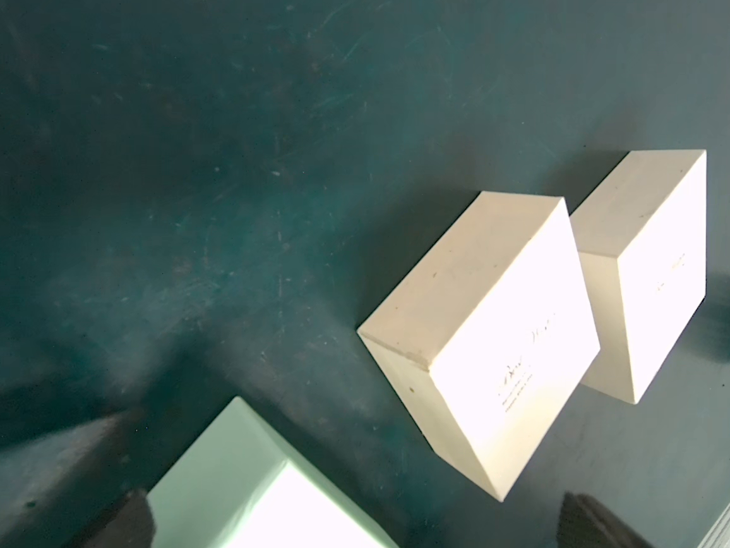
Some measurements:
Seen from the camera, the mint sleeve @ (281, 535) lies at a depth of 103 mm.
Measured left/right from the fingertips, the mint sleeve @ (281, 535) sits 19 mm to the left.
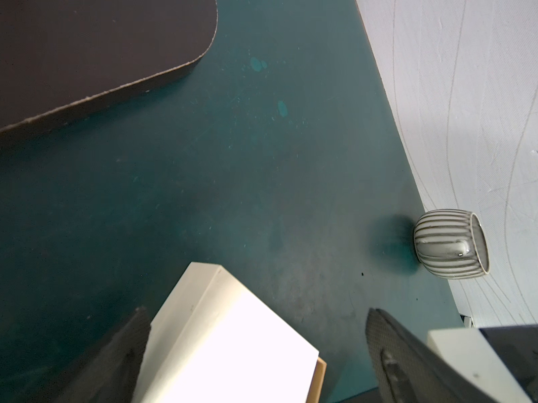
Seen from the camera, the ribbed cup @ (448, 244) lies at a depth of 306 mm.
Measured left/right from the fingertips, the ribbed cup @ (448, 244) sits 255 mm to the right.
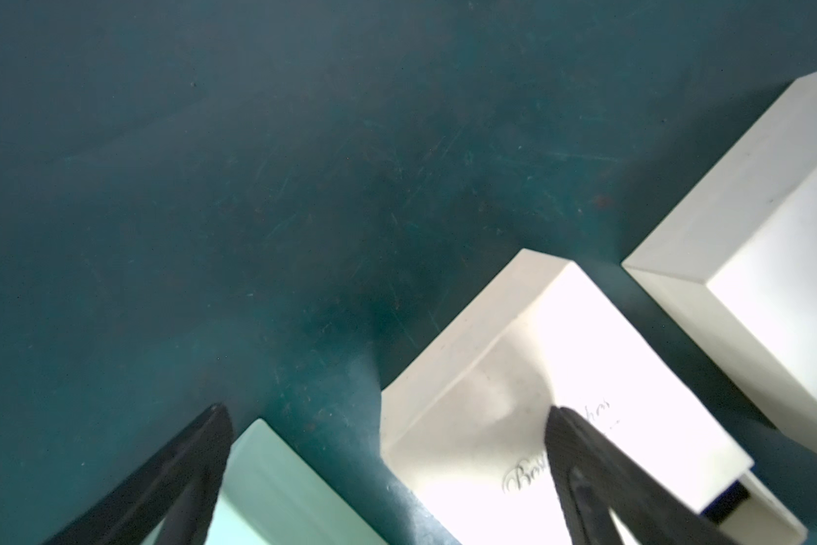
Seen from the camera, the plain white box @ (764, 262) lies at a depth of 91 mm.
Measured left/right from the fingertips, the mint box @ (269, 491) sits 40 mm to the left.
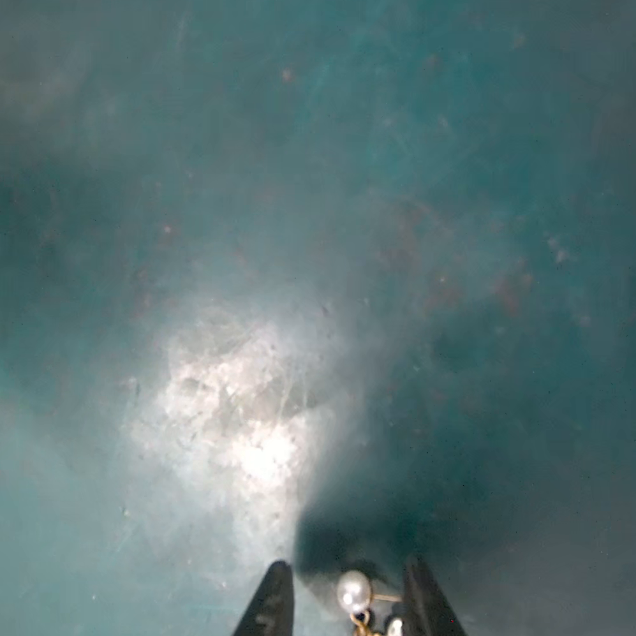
Seen from the camera, the pearl earring @ (353, 589) lies at a depth of 104 mm.
